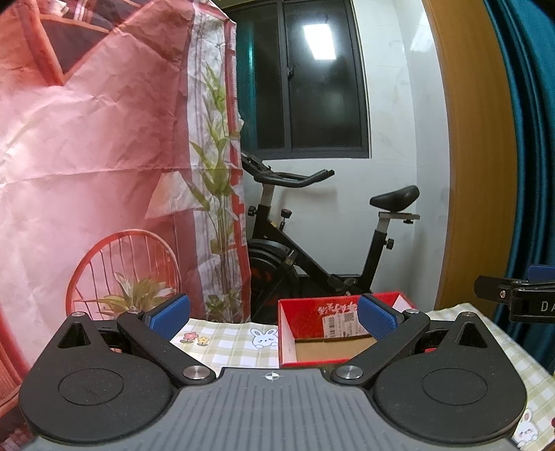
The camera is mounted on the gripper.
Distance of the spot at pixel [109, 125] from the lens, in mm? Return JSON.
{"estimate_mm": 455}
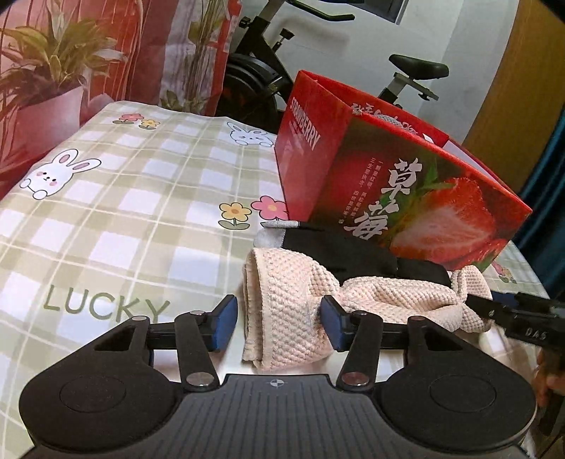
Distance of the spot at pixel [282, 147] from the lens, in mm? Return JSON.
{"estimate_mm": 331}
